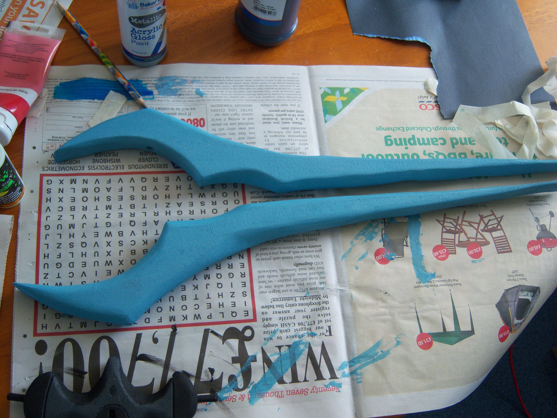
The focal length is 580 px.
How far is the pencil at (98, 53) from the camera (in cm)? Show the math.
Edges: (57, 2), (145, 107)
Physical size across the line of sight ≈ 14.3 cm
Size in the image = √((145 - 57)² + (107 - 2)²) = 137 px
Distance from the camera = focal length × physical size / size in the image = 580 × 14.3 / 137 = 60.5 cm
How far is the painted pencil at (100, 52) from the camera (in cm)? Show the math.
Edges: (57, 2), (145, 107)
Physical size across the line of sight ≈ 14.3 cm
Size in the image = √((145 - 57)² + (107 - 2)²) = 137 px
Distance from the camera = focal length × physical size / size in the image = 580 × 14.3 / 137 = 60.5 cm
